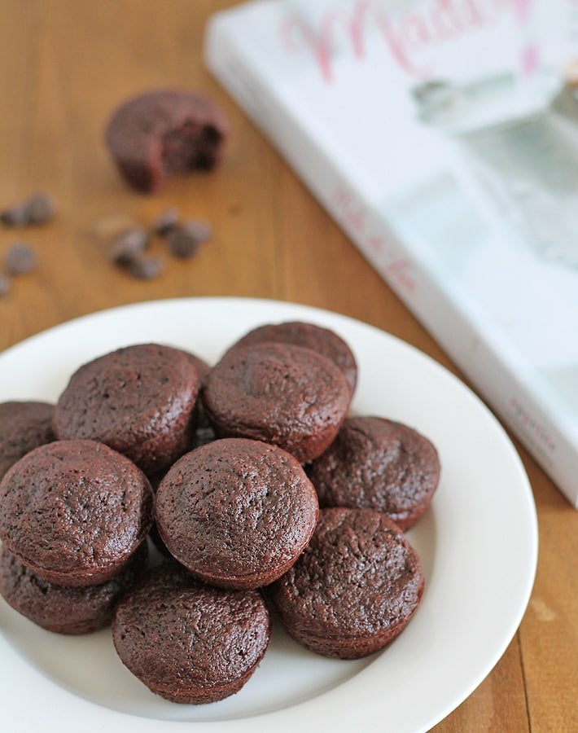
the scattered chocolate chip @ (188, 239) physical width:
8 mm
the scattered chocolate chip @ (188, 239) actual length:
12 mm
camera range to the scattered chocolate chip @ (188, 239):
378 mm
